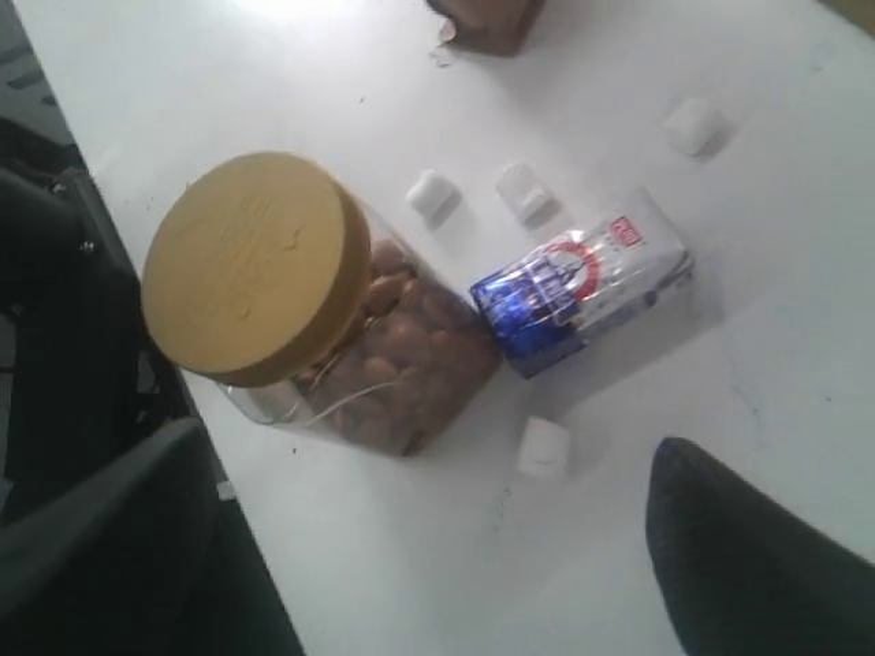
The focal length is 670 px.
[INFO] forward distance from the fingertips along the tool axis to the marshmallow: 182 millimetres
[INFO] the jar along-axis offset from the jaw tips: 132 millimetres
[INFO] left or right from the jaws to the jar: left
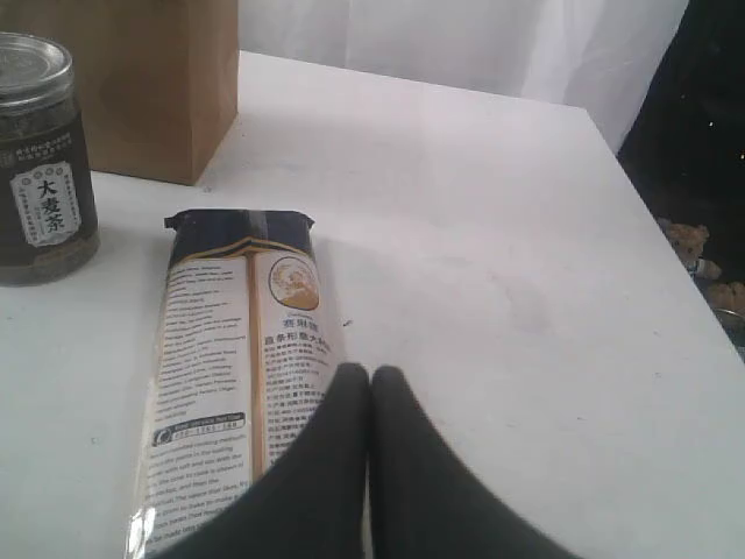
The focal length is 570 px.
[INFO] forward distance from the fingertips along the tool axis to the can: 200 millimetres
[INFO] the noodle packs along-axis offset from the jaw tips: 155 millimetres
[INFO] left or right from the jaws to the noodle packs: left
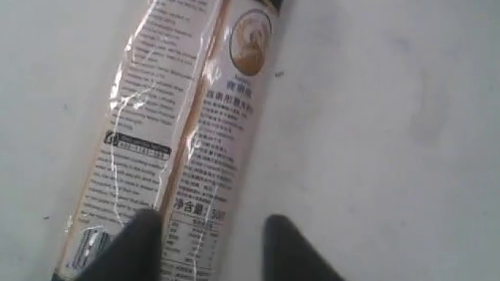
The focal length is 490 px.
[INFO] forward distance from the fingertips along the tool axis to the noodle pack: 174 millimetres
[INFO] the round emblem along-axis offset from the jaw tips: 214 millimetres
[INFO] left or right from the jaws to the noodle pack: left
